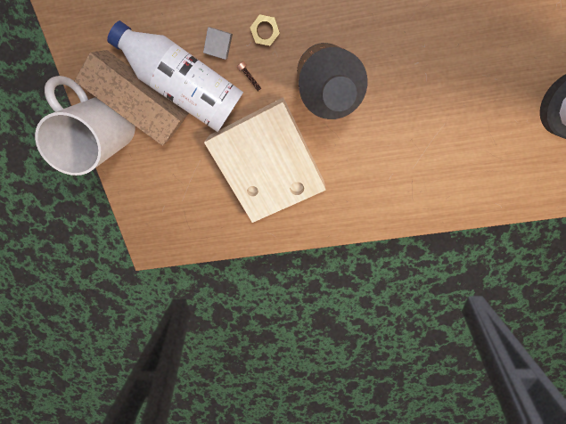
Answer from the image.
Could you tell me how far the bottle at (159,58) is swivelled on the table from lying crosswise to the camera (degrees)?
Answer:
35
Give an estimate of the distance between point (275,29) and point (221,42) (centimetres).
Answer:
7
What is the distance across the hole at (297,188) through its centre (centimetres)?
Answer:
2
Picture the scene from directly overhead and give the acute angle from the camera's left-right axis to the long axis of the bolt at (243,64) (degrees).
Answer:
53
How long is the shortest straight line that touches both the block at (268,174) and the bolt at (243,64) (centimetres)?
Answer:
2
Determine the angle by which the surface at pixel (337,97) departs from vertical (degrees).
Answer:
90
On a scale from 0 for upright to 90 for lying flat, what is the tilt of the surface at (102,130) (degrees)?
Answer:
0
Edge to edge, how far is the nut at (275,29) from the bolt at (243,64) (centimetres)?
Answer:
3
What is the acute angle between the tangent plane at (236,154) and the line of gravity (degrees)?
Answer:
90
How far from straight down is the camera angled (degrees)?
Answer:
26
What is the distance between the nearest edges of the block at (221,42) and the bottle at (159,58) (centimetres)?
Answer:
1
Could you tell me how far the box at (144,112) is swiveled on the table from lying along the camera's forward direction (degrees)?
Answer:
52
